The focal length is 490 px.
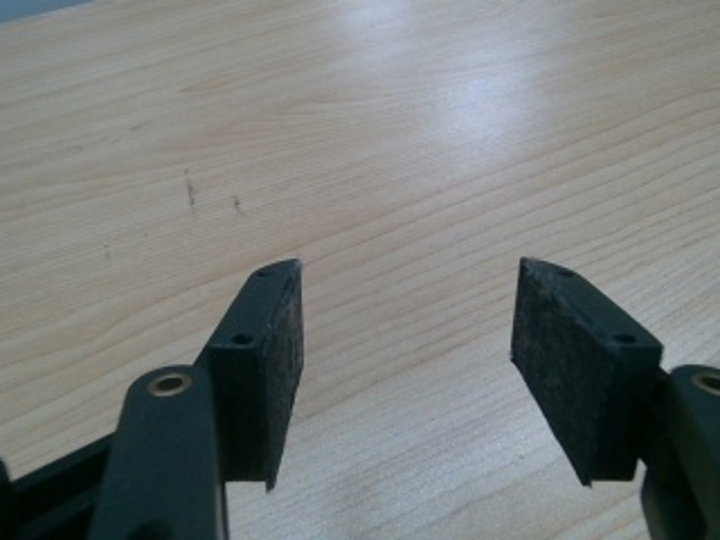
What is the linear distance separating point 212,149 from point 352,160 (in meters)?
0.08

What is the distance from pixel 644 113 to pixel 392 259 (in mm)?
163

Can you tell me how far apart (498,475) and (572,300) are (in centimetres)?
8.9

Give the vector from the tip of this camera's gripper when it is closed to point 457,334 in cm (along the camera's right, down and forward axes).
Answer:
(2.7, 1.7, 7.0)

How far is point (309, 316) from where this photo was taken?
0.19m

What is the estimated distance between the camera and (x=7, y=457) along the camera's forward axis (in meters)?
0.17

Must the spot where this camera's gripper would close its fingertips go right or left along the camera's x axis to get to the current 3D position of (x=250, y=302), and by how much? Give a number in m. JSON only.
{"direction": "left", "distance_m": 0.029}

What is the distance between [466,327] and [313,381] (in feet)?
0.20

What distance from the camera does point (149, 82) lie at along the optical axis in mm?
311

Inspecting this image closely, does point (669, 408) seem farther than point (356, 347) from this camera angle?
No

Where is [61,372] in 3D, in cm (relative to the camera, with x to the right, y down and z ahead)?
(-11.4, 3.9, 18.4)

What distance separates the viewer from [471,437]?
0.520 feet

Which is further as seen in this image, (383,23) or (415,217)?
(383,23)

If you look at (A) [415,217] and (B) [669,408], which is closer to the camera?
(B) [669,408]

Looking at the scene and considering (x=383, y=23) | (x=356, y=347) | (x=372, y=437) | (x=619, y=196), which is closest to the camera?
(x=372, y=437)

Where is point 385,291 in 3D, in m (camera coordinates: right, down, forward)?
(0.010, 0.009, 0.197)

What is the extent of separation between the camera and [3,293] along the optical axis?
0.21m

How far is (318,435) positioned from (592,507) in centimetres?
8.6

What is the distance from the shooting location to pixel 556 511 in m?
0.14

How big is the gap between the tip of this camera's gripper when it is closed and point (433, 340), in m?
0.07

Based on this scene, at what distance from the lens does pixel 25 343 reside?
0.635ft

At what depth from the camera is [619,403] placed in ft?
0.24

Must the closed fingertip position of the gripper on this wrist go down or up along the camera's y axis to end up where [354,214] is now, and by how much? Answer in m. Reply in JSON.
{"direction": "up", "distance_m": 0.032}

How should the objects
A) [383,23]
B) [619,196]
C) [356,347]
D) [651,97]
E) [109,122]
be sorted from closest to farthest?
[356,347] → [619,196] → [651,97] → [109,122] → [383,23]

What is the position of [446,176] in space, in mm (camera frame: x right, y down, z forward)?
(42, -45, 235)

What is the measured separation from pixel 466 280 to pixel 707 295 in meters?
0.09

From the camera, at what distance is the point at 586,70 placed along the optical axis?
282 millimetres
